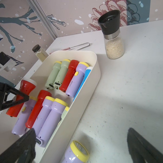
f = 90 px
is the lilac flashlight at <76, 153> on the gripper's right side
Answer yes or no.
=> no
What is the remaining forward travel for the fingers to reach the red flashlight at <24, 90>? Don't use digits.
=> eighteen centimetres
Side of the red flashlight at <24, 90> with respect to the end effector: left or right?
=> left
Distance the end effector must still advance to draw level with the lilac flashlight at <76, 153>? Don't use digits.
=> four centimetres
